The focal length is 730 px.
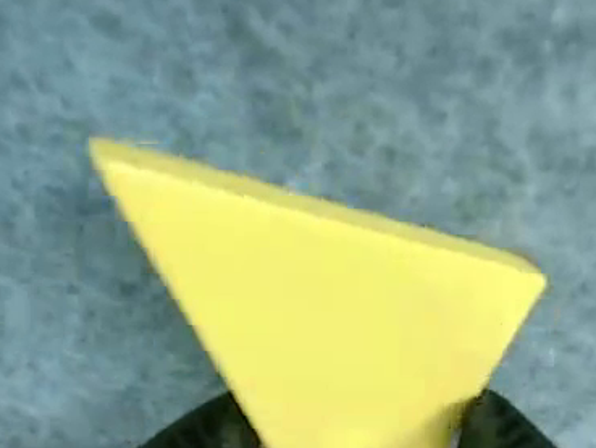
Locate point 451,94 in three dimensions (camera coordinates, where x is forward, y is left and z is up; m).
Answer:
(0.106, -0.022, 0.019)

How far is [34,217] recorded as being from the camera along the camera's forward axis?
0.381 feet

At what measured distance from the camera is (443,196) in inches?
4.39

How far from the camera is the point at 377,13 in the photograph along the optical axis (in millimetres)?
102

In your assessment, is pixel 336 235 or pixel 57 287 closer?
pixel 336 235

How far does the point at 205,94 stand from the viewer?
4.25 inches

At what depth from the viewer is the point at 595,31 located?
0.102 metres

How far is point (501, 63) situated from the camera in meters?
0.104

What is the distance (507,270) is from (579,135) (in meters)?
0.023

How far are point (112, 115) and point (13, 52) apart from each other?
16 mm

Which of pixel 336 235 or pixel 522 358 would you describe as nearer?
pixel 336 235

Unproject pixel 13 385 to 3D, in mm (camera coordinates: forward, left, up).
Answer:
(127, 50, -28)

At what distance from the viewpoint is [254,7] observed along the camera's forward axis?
0.103m

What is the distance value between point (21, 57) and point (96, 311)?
41 mm

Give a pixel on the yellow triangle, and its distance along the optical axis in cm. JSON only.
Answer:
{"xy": [320, 324], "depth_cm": 10.0}

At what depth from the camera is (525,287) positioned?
0.339 feet

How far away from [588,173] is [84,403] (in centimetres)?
9.2
